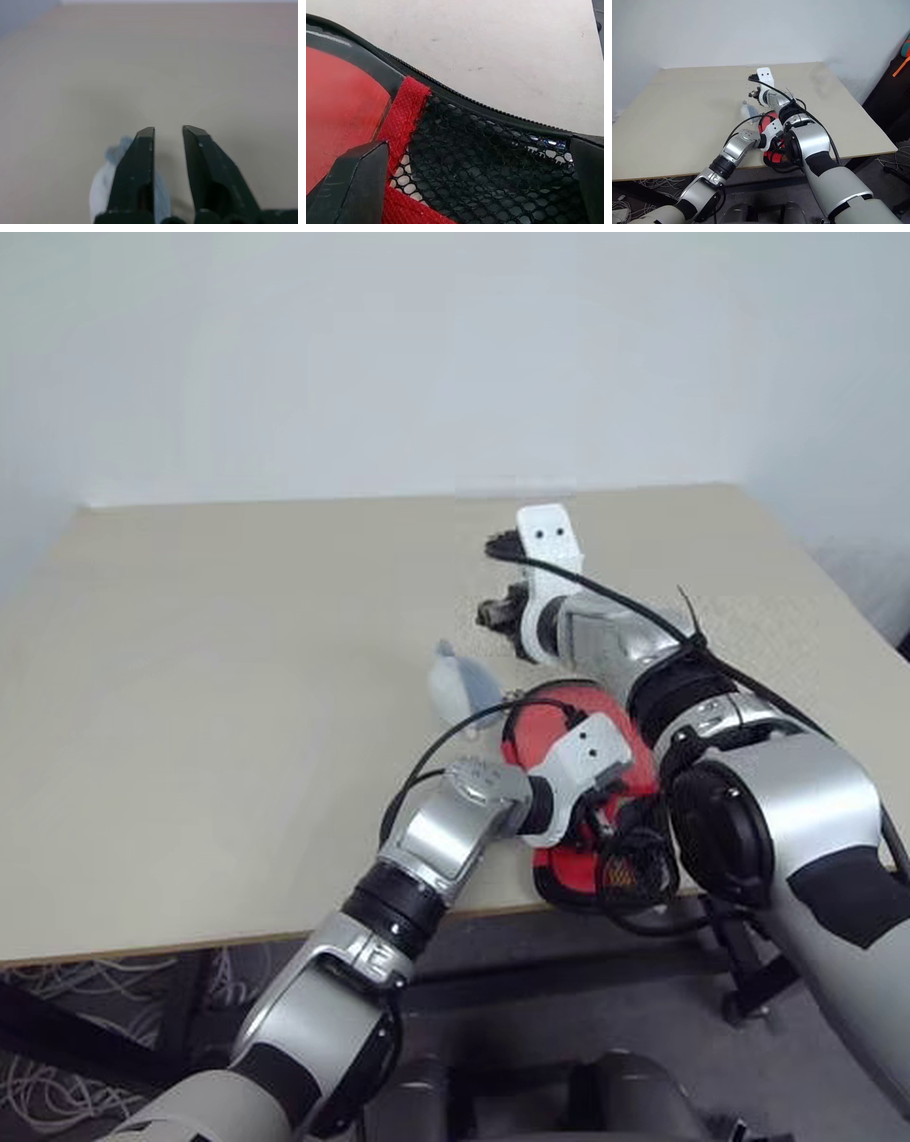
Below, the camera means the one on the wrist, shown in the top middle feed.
From the camera, how far is point (x=493, y=197)? In cm, please. Around 10.4 centimeters.
Identify whichever of point (x=447, y=10) and point (x=364, y=150) lies farther from the camera. Point (x=447, y=10).
Estimate the depth separation of point (x=576, y=74) relative to point (x=475, y=137). In cm, please. Around 4.8 centimeters.
I want to know how far point (x=398, y=77) is from the camera. In cm, please. Around 13.2 centimeters.
